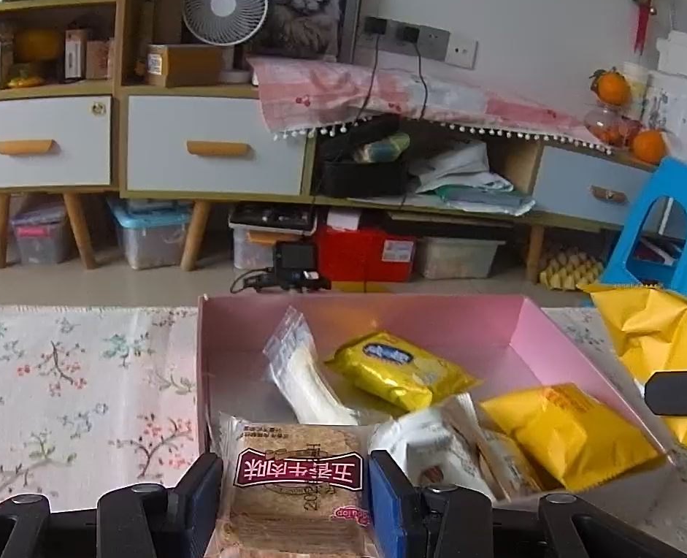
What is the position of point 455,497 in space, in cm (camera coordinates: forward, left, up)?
(9.7, -2.2, -4.1)

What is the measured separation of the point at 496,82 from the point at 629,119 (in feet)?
1.432

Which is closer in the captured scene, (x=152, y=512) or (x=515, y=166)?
(x=152, y=512)

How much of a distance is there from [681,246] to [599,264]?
11.48 inches

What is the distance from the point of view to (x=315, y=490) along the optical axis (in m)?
0.129

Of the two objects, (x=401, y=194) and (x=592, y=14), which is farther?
(x=592, y=14)

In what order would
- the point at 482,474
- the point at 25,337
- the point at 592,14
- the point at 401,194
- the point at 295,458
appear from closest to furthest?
1. the point at 295,458
2. the point at 482,474
3. the point at 25,337
4. the point at 401,194
5. the point at 592,14

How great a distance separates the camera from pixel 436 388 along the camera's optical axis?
12.92 inches

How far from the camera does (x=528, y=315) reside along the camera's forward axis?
0.416m

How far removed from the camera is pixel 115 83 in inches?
37.82

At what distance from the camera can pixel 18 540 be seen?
6.8 centimetres

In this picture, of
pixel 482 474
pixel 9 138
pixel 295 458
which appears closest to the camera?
pixel 295 458

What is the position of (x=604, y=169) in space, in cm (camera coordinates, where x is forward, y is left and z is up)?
(127.0, -67.2, 29.1)

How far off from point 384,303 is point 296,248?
64.3 cm

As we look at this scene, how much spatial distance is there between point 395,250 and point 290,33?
1.915 feet

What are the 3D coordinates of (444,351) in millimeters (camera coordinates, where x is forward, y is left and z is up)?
(414, -79, -55)

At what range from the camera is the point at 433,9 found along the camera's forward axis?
1295 mm

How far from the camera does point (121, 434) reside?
11.32 inches

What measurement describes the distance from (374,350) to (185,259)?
91.2 cm

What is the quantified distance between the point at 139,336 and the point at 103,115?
2.511 feet

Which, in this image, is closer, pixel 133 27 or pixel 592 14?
pixel 133 27

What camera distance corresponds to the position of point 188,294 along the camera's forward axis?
110.9 centimetres

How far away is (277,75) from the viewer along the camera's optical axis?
1068mm
